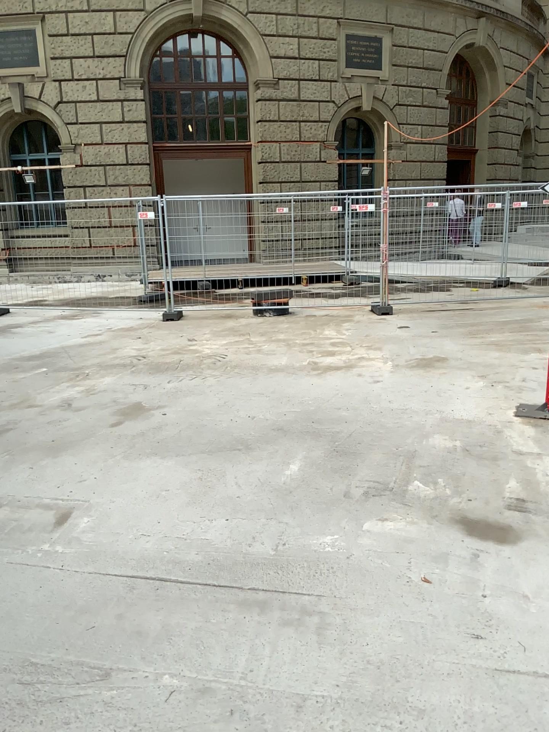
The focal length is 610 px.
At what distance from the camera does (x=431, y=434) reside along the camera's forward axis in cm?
418

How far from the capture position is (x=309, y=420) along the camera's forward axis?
453cm

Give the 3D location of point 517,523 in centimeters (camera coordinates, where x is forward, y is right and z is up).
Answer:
(293, 117, -77)

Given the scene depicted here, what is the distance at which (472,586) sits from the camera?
2416mm

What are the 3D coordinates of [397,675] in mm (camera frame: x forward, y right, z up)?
(1945, 390, -997)

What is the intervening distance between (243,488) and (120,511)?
67 cm

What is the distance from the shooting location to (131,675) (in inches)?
77.6

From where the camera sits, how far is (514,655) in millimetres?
2033

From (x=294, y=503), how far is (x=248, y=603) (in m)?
0.89

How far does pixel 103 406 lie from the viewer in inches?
193

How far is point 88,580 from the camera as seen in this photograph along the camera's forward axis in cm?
250

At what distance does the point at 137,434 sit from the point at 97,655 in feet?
7.53

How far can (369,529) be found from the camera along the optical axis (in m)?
2.88

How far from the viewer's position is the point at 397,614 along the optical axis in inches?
88.1

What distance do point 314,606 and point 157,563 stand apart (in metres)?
0.73

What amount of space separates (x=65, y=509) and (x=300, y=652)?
1613mm

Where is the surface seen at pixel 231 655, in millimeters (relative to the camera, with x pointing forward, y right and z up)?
(2055, -149, -985)
